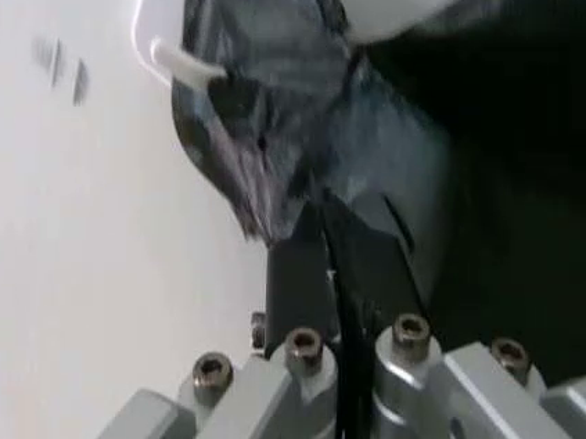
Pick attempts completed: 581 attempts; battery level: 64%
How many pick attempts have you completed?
581 attempts
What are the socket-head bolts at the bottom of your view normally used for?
They are used to fasten parts together.
I need the actual distance from the surface at (x=135, y=101) to the white wall hook at (x=160, y=15), not the on-screen one. (Unit: meters) Round it. Reply in plain English.
About 0.03 m apart.
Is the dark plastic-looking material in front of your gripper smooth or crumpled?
Crumpled
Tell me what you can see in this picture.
Your gripper's black fingers are at a dark, wrinkled, bag-like item beside a white hook-shaped piece, with a pale surface on the left and a very dark area on the right.
The white wall hook at (x=160, y=15) closer than the surface at (x=326, y=373)? (yes/no)
no
